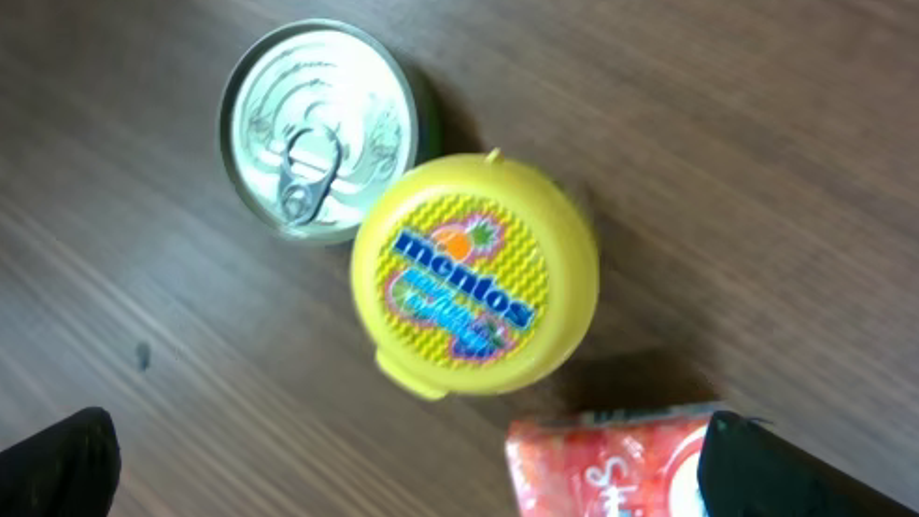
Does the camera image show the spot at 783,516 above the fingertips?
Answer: No.
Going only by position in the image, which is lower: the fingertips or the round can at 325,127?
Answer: The fingertips.
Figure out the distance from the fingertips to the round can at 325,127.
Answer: 13.2 centimetres.
